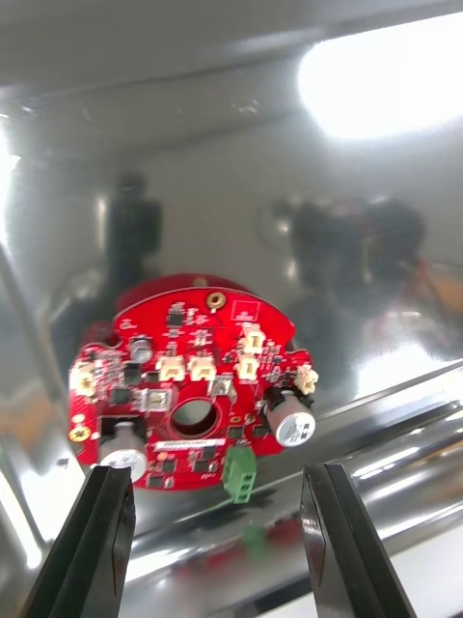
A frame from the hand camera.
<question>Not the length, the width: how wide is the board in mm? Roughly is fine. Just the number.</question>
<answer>89</answer>
